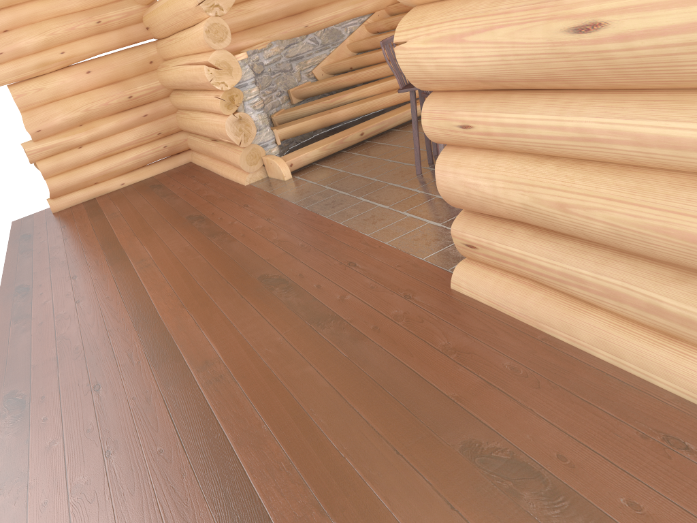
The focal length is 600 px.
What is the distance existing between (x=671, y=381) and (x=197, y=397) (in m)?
2.41

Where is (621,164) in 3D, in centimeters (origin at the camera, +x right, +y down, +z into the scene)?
(111, -39, 245)

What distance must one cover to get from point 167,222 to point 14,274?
1823 mm

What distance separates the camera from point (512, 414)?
8.55 feet

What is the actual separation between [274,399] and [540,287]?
1.52 metres

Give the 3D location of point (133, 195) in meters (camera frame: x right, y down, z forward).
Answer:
(-3.23, -0.99, 9.06)

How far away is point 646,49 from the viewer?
1986mm

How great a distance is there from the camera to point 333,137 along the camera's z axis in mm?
7819

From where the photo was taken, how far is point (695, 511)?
197cm

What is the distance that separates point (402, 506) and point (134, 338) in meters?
2.76

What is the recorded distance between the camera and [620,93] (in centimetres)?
230

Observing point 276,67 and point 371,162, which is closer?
point 371,162

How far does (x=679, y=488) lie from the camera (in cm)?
206

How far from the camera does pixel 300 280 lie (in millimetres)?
4510

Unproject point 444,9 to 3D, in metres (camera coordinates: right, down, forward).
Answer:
(0.47, -1.23, 2.94)

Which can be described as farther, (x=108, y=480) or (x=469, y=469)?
(x=108, y=480)

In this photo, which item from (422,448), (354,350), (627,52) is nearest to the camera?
(627,52)

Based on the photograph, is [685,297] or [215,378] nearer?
[685,297]

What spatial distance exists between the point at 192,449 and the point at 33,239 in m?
6.48

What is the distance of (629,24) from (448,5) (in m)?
1.13

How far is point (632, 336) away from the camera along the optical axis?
2629 mm

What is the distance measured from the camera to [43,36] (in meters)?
8.83

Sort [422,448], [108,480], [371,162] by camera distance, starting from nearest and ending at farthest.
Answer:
[422,448] → [108,480] → [371,162]
